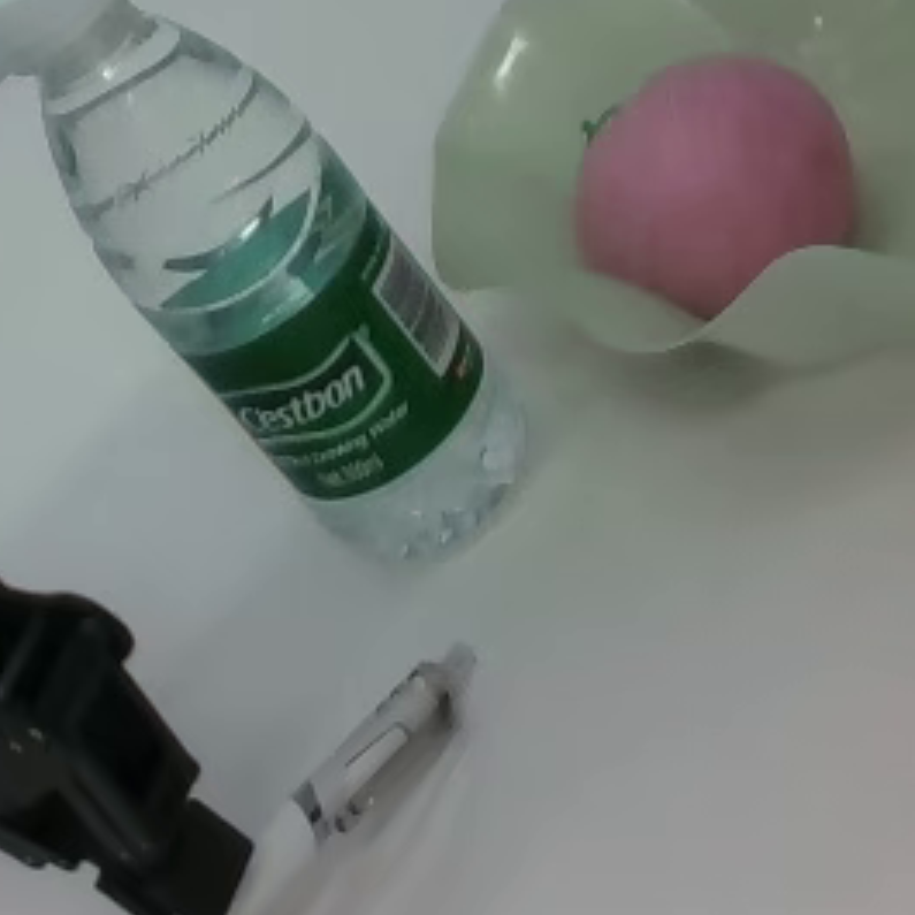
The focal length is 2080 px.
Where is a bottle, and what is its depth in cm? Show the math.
Location: (271, 267)
Endpoints: (150, 320), (341, 156)
Size in the image = √((341 - 150)² + (320 - 156)²) = 252 px
Physical size ≈ 5.9 cm
Distance = focal length × physical size / size in the image = 2080 × 5.9 / 252 = 48.7 cm
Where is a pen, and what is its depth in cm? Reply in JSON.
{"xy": [388, 744], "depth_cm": 45.9}
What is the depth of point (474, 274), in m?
0.502
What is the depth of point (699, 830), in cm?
40.6
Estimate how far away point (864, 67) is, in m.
0.552
